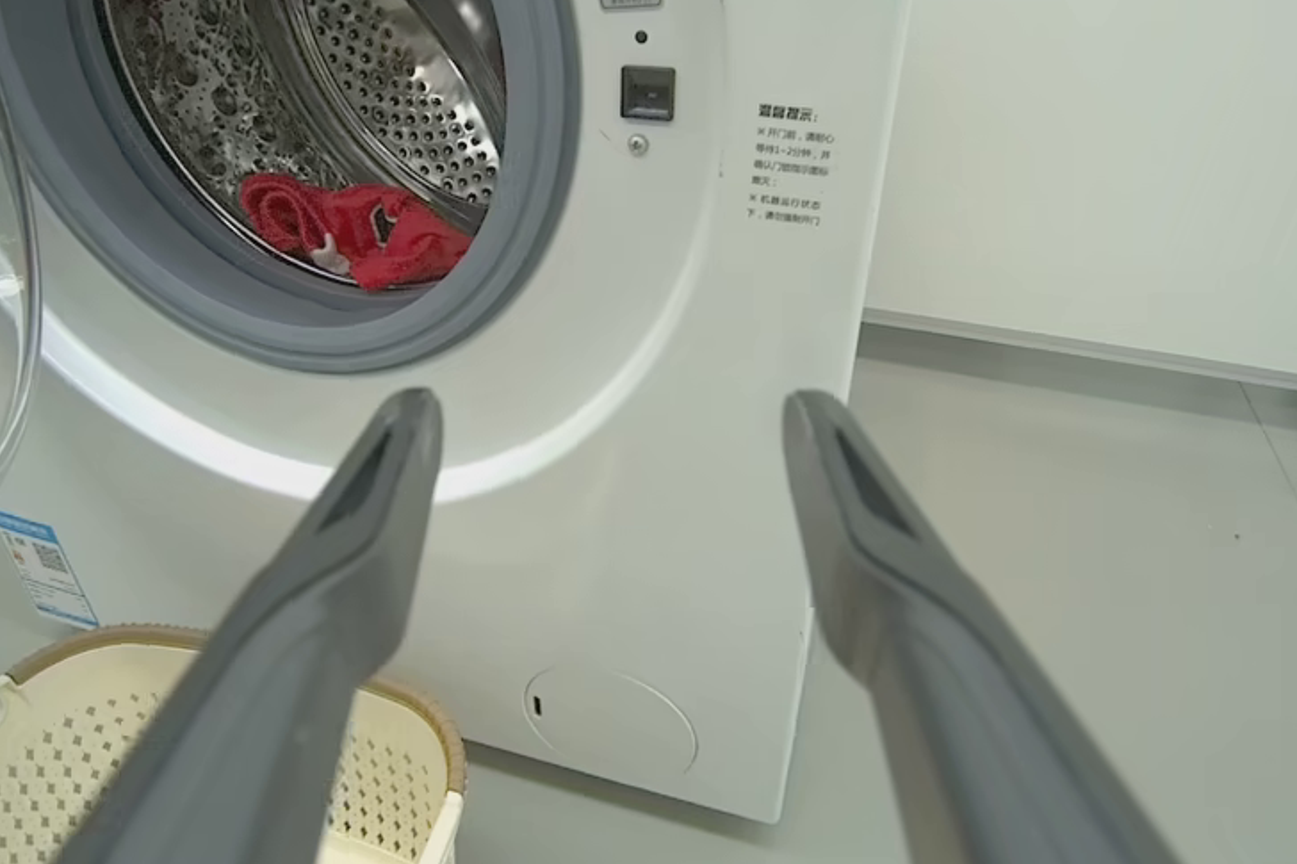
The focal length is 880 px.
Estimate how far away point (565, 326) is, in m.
0.390
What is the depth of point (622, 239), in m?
0.361
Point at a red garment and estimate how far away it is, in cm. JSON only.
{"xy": [367, 232], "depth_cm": 50.0}
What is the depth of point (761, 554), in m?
0.399
